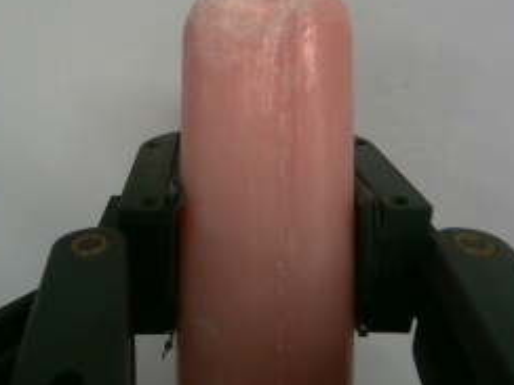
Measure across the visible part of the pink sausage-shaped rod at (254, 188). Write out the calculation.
Actual size ≈ 2.9 cm
Edge pixels: (186, 188), (352, 188)
Size in pixels = 352 - 186 = 166 px
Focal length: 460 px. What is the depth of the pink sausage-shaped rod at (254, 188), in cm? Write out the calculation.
Depth = focal length * actual size / size in pixels = 460 * 2.9 / 166 = 8.0 cm
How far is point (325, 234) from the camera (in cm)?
7.5
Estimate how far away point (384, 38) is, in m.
0.158
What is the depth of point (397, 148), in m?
0.151
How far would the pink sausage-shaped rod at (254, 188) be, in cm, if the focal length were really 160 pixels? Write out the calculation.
Depth = focal length * actual size / size in pixels = 160 * 2.9 / 166 = 2.8 cm
